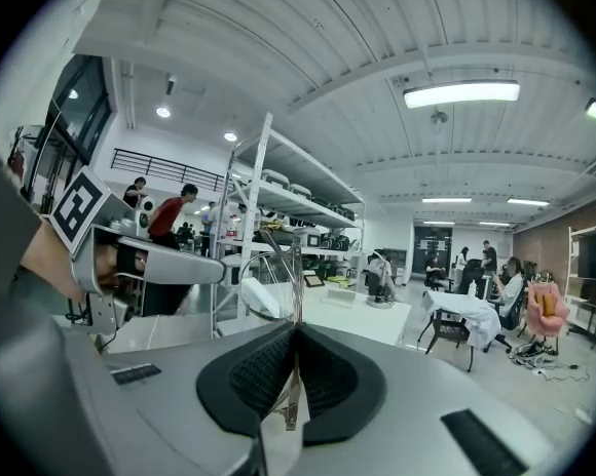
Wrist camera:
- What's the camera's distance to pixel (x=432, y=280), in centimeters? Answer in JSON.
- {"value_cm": 325.1}
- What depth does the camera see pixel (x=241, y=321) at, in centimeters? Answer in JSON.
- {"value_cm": 92.3}
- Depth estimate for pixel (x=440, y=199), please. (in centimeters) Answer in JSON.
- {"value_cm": 279.9}
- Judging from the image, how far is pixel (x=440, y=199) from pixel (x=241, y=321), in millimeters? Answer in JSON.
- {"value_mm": 4378}
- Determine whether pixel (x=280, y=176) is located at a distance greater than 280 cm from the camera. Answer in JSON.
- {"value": false}
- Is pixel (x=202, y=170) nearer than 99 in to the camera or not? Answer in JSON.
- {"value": false}
